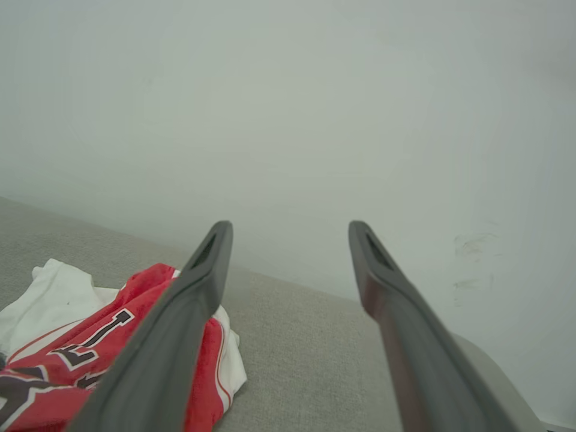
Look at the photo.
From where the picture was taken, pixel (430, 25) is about 499 millimeters away.
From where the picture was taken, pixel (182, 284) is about 82 millimeters away.
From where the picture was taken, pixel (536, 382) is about 683 millimeters away.
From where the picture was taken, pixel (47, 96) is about 610 millimeters away.
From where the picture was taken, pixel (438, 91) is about 528 millimeters away.
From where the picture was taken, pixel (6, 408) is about 133 millimeters away.
